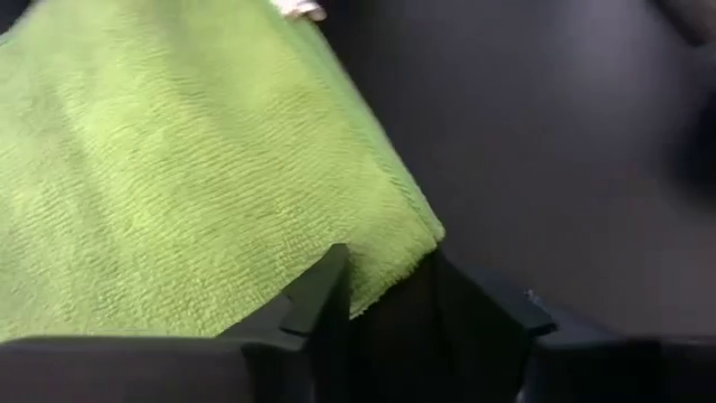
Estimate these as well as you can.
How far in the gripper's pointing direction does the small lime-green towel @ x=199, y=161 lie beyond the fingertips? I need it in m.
About 0.021 m.
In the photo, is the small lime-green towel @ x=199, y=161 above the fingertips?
Yes.
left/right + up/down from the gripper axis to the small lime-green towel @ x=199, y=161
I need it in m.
Left: 0.064 m, up: 0.028 m.
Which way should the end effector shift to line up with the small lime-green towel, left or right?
Left.
